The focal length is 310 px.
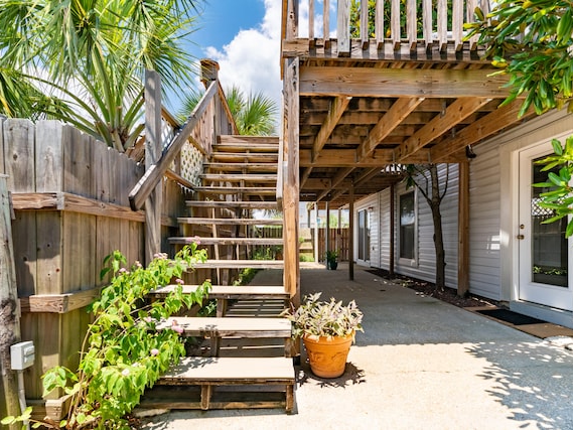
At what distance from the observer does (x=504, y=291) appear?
166 inches

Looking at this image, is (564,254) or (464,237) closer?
(564,254)

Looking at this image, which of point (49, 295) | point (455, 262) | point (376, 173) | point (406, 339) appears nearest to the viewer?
point (49, 295)

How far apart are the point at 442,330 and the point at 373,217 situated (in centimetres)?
704

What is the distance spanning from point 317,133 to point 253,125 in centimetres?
453

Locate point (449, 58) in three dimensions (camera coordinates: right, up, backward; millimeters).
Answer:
(1389, 1329, -2630)

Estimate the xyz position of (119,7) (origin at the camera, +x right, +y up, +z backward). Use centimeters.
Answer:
(-168, 209, -312)

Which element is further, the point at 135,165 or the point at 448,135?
the point at 448,135

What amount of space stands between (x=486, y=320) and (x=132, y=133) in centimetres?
471

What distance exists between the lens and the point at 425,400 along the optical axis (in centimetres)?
200

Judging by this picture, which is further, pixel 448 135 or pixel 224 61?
pixel 224 61

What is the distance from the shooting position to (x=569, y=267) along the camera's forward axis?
3377mm

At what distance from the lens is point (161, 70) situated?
11.8 feet

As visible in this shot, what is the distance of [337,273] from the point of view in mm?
8396

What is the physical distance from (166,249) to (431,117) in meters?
3.53

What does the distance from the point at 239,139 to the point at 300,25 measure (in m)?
3.11

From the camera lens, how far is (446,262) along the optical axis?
5799 millimetres

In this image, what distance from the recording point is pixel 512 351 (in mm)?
2733

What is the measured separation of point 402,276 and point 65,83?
737 centimetres

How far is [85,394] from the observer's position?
5.71 ft

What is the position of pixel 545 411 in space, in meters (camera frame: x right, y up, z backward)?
(1.56, -1.19, -1.87)

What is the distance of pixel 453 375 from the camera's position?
2.33 meters

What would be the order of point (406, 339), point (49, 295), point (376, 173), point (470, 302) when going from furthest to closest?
point (376, 173)
point (470, 302)
point (406, 339)
point (49, 295)
